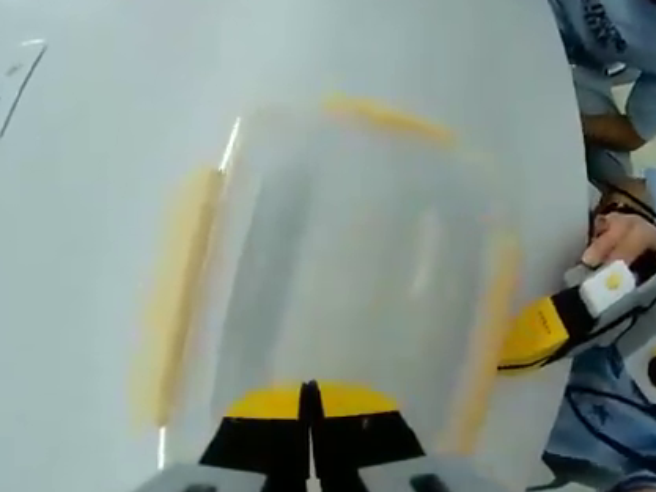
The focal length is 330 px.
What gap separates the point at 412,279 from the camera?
21.1 centimetres

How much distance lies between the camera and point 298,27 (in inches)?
8.99

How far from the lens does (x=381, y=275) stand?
0.209 m

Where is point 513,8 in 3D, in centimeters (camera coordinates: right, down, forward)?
(21.8, -26.1, 25.9)

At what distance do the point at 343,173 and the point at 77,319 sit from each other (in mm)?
218

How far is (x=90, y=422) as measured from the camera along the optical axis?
0.177 m

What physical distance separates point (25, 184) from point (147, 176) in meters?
0.131

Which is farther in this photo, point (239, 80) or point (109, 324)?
point (239, 80)

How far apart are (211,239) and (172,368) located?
0.296ft

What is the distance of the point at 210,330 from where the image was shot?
0.195 meters

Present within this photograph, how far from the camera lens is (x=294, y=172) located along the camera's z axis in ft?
0.697

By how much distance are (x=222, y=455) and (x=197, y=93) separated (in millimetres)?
233

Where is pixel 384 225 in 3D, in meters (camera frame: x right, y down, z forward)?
(0.037, -0.013, 0.213)

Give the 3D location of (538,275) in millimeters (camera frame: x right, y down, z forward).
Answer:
(164, 25, 220)

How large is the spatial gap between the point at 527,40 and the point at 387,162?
0.777ft

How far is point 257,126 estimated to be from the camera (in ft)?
0.703

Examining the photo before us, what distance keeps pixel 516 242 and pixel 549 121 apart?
0.128 m

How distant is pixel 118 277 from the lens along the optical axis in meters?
0.193

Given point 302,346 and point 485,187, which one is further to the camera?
point 485,187

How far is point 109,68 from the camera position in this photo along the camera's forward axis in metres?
0.211
